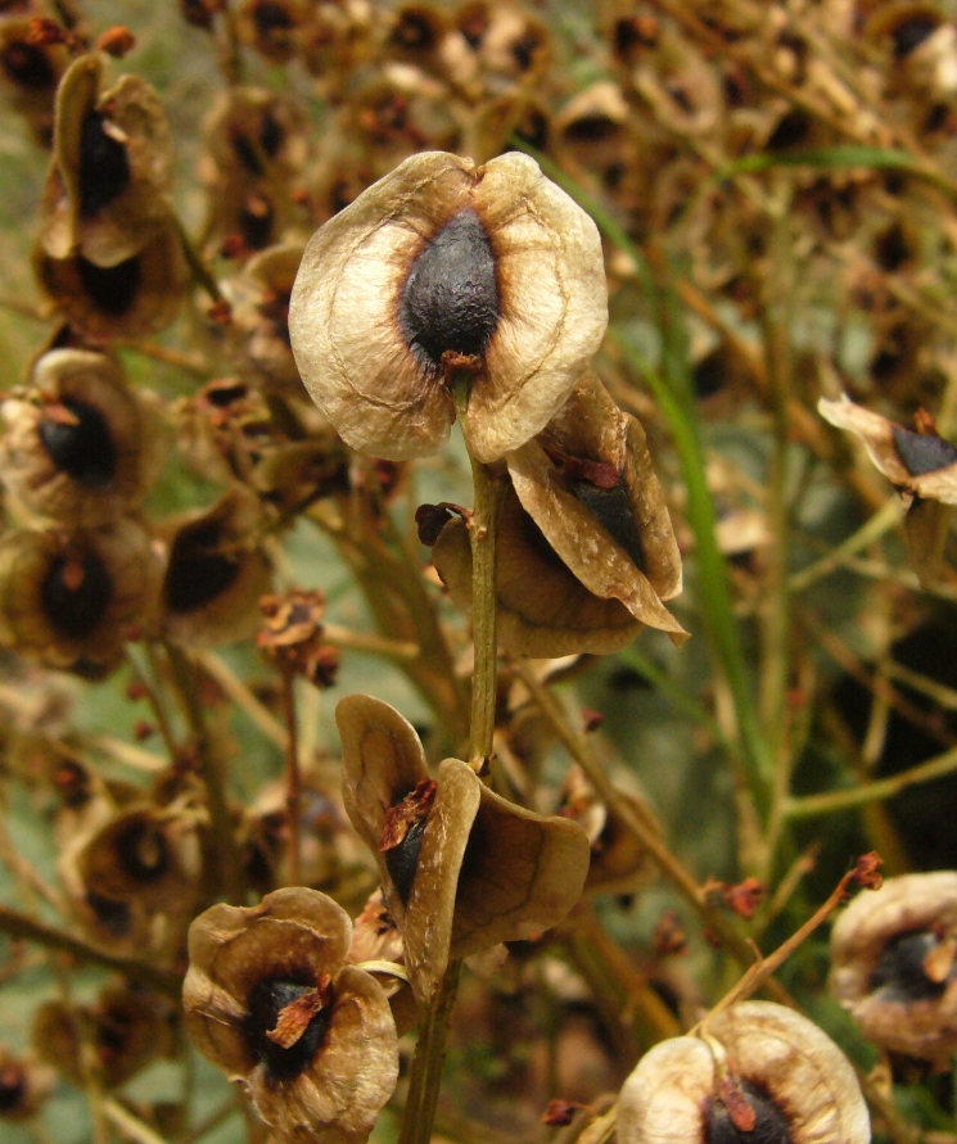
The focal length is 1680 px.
> In this image, is the dried seed pod at 448,307 narrower than 3 cm?
yes
